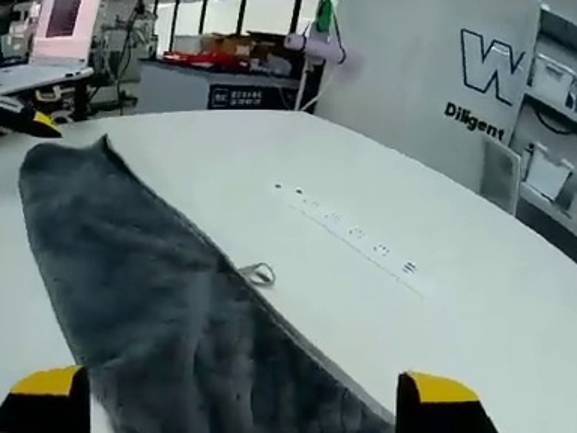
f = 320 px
hey which is further back, the towel at 169,317 or the white wall at 424,33
Answer:
white wall
hey which is further back, the spot at 392,379 or the spot at 413,154
Answer:
spot at 413,154
hey which is further back, the spot at 364,109 or the spot at 462,352
Answer:
spot at 364,109
